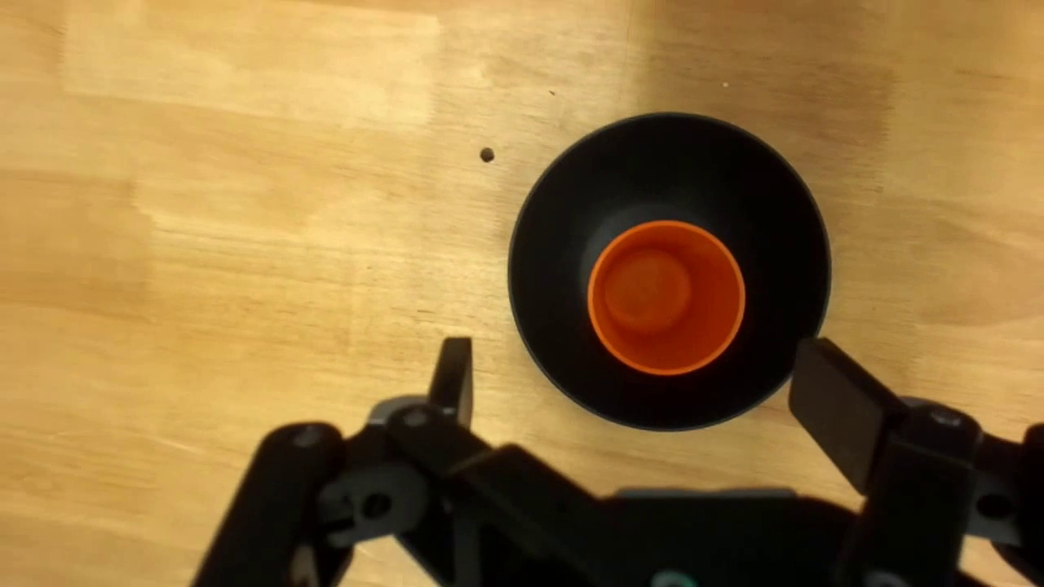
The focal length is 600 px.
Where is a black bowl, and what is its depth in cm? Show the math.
Position in the image: (762, 211)
Opposite edges: (508, 272), (829, 272)
Apparent span = 829 - 508 = 321 px
Actual span: about 17.4 cm
Distance = focal length * actual span / apparent span = 600 * 17.4 / 321 = 32.5 cm
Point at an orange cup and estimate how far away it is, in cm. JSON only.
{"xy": [664, 298], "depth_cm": 38.7}
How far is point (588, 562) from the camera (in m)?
0.072
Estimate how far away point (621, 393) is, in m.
0.360
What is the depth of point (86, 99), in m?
0.437
